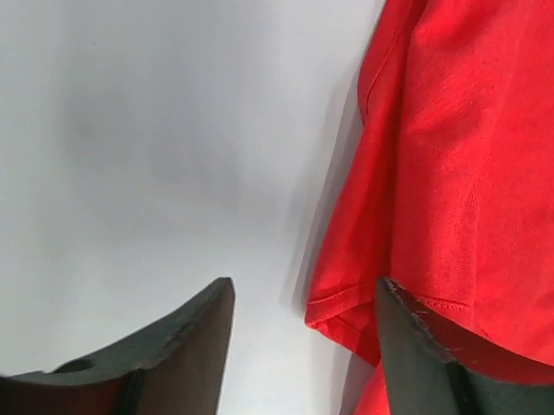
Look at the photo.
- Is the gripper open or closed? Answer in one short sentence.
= The gripper is open.
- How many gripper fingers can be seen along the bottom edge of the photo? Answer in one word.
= Two
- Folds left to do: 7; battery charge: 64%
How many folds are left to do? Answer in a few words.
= 7 folds
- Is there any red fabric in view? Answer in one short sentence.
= Yes, there is red fabric in view.
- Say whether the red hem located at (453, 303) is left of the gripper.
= No.
